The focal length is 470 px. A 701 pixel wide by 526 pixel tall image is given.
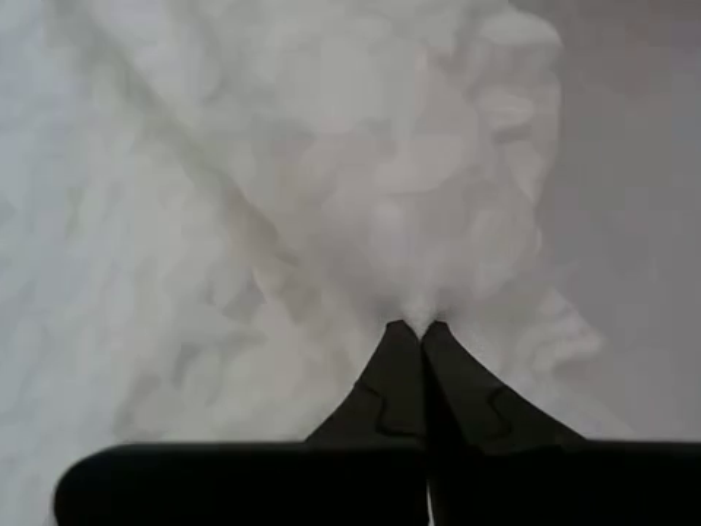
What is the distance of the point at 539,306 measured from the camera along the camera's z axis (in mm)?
195

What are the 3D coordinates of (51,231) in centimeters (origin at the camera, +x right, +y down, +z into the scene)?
(-11.4, -1.2, 18.4)

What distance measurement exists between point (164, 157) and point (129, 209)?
25 mm

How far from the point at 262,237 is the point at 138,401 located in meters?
0.072

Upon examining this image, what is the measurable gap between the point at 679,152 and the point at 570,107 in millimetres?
58

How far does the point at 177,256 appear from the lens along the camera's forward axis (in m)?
0.182

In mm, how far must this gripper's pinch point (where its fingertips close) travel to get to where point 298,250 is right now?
80

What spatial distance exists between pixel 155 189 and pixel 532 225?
0.512 feet

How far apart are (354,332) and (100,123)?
0.440 feet

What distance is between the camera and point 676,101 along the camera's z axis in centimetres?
22.5

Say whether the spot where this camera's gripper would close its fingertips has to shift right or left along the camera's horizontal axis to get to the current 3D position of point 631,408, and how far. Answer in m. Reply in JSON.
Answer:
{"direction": "right", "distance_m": 0.101}

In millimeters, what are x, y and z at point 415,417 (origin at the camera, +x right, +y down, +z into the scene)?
(9, 21, 64)

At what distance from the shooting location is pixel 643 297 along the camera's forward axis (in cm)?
20.2

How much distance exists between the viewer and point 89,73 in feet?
0.655

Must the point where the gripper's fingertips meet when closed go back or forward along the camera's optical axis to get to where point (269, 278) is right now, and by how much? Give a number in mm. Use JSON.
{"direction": "forward", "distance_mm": 71}

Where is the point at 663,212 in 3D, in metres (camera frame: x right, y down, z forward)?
(0.145, -0.023, 0.212)

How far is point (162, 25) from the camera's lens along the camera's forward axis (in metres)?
0.196

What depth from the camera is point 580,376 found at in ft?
0.624

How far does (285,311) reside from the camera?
0.178 meters

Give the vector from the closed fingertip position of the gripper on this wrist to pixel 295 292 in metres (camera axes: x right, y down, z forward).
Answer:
(-0.035, -0.008, 0.069)

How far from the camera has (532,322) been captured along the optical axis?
0.193 meters
